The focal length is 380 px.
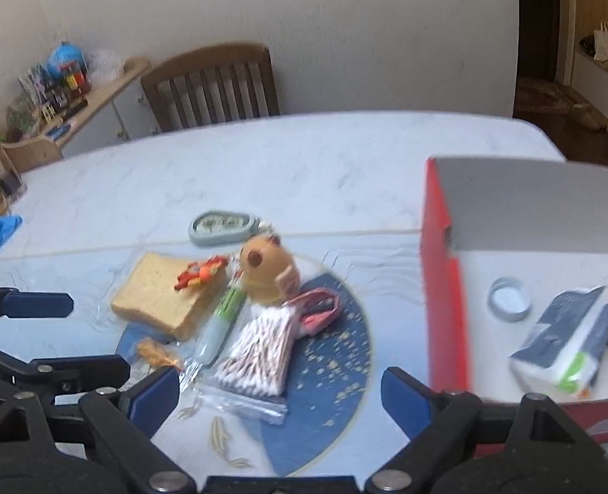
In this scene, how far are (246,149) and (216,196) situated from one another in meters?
0.115

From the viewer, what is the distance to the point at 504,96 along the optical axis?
44.90 inches

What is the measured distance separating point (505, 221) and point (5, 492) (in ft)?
1.214

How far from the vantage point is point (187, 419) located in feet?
0.879

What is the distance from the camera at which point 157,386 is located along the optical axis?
102 mm

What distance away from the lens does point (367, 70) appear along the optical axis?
1.144 meters

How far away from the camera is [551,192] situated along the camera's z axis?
284mm

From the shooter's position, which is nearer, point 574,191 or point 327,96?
point 574,191

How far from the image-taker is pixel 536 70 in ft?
7.637

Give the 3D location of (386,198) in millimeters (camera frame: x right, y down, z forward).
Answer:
(95, -57, 426)

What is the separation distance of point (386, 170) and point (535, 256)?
8.39 inches

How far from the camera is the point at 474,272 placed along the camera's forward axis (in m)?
0.326

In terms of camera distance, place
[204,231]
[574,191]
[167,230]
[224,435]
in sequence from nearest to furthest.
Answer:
[224,435]
[574,191]
[204,231]
[167,230]

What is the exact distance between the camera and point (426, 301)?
1.024 ft

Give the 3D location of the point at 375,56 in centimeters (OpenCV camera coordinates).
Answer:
(23.6, -62.3, 110.4)

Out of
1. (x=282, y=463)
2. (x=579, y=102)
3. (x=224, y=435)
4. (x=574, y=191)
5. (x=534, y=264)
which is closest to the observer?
(x=282, y=463)

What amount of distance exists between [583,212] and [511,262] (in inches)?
3.62

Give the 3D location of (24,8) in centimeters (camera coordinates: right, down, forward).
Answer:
(-92.9, -86.2, 83.1)

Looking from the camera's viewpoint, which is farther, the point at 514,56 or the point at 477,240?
the point at 514,56

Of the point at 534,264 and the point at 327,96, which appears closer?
the point at 534,264

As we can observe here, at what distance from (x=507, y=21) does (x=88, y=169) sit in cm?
127.0

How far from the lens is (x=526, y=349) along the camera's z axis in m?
0.239

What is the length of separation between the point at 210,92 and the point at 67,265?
3.010 feet
